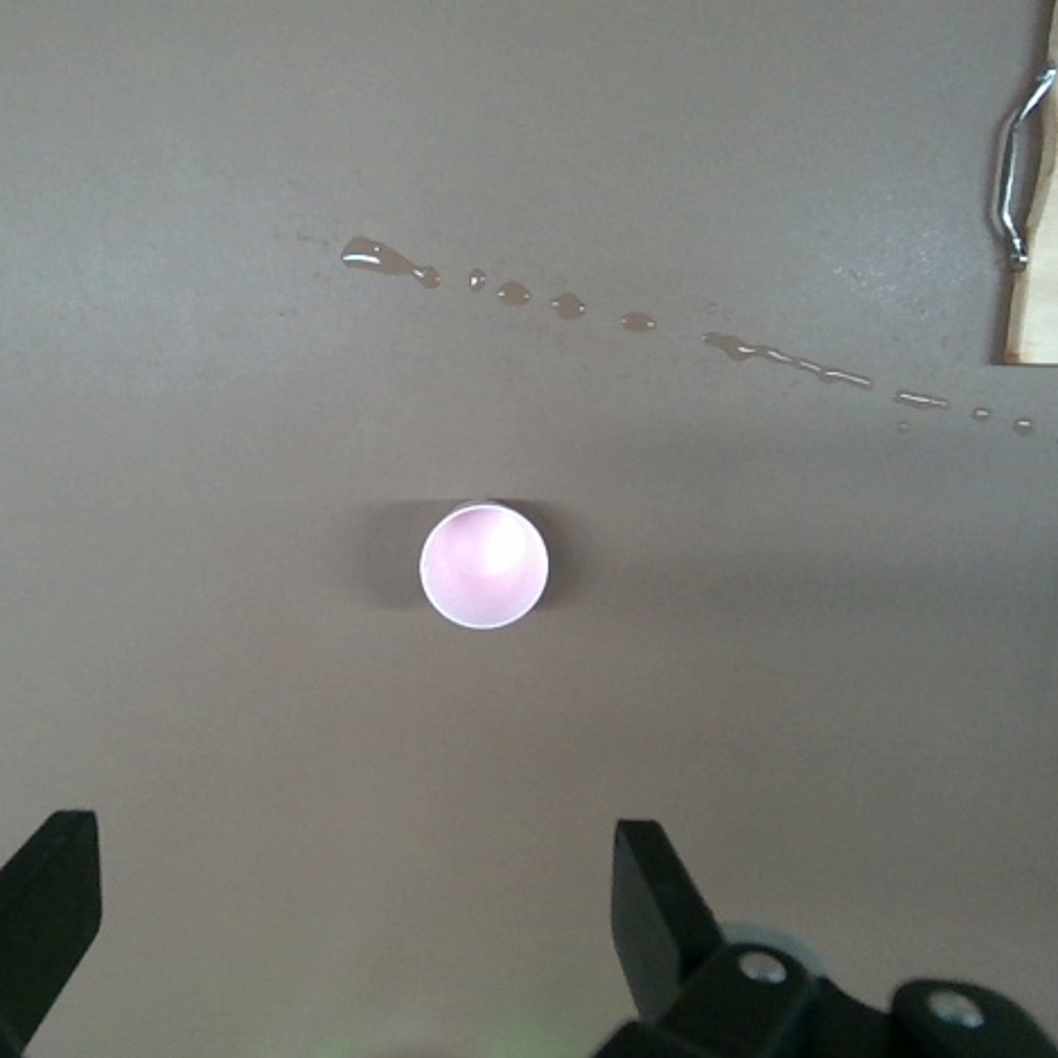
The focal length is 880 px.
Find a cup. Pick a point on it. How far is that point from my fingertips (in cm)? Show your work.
Where the fingertips would meet: at (358, 868), depth ≈ 16.4 cm
Cup: at (483, 567), depth ≈ 60.0 cm
Ahead = object depth − fingertip depth = 60.0 − 16.4 = 43.6 cm
Right of the fingertips ≈ 5.9 cm
Down from the fingertips ≈ -4.2 cm
Straight-line distance = √(ahead² + right² + down²) = √(43.6² + 5.9² + (-4.2)²) = 44.2 cm
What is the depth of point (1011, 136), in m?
0.538
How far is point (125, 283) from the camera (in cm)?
58.2
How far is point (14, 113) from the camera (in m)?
0.562
